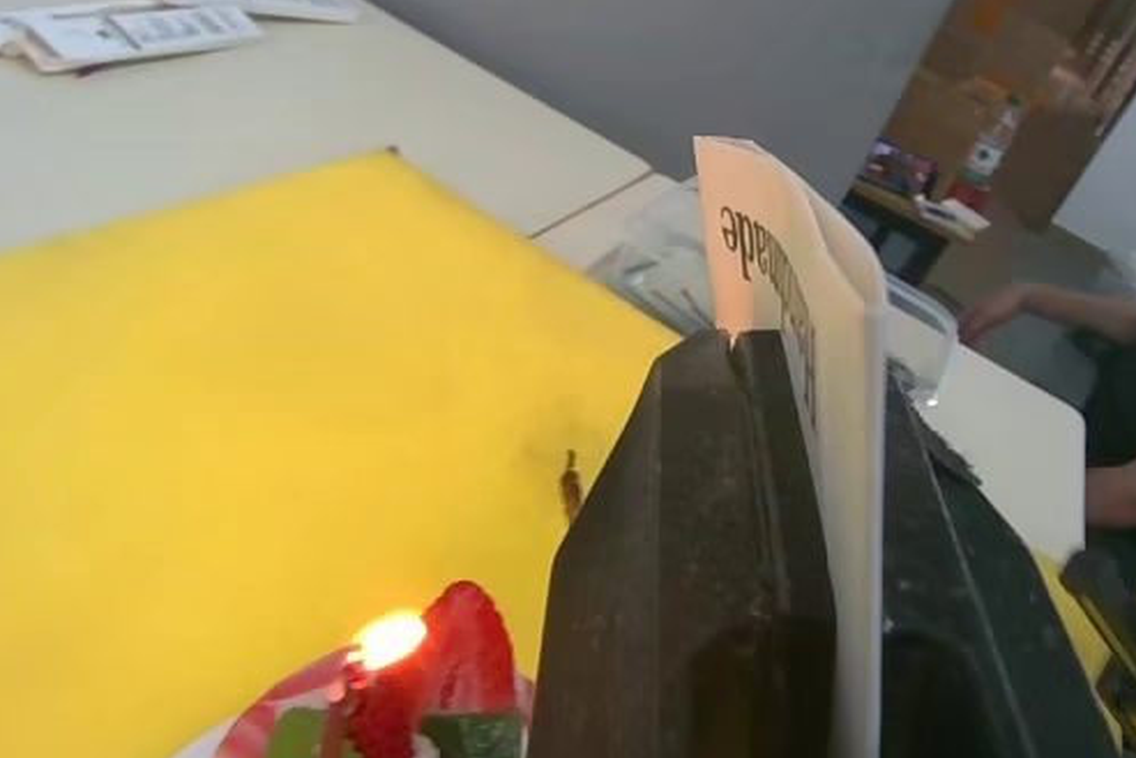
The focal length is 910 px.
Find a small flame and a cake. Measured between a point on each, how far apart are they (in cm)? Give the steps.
Small flame: pixel (395, 634), depth ≈ 20.6 cm
Cake: pixel (395, 738), depth ≈ 18.5 cm
Offset across the image ≈ 1.5 cm
Depth offset = 20.6 - 18.5 = 2.1 cm
Distance = √(offset across the image² + depth offset²) = √(1.5² + 2.1²) = 2.6 cm
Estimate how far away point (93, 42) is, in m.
0.54
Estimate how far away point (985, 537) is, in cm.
6.7
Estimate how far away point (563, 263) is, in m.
0.53
